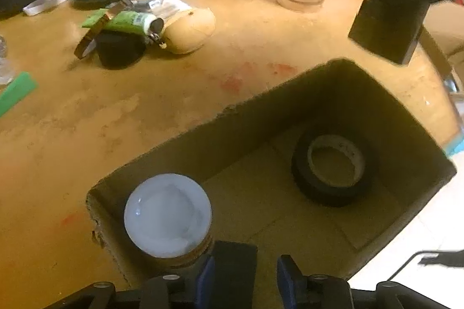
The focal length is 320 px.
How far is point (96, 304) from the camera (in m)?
0.078
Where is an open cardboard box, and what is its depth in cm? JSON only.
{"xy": [398, 108], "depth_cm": 22.5}
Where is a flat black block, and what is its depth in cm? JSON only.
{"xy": [229, 292], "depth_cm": 21.4}
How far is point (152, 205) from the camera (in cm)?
18.9
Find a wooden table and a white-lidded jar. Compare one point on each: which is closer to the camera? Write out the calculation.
Wooden table: pixel (89, 129), depth ≈ 28.8 cm
White-lidded jar: pixel (168, 220), depth ≈ 18.6 cm
Depths: 18.6 < 28.8
Closer to the camera: white-lidded jar
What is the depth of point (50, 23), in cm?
37.1
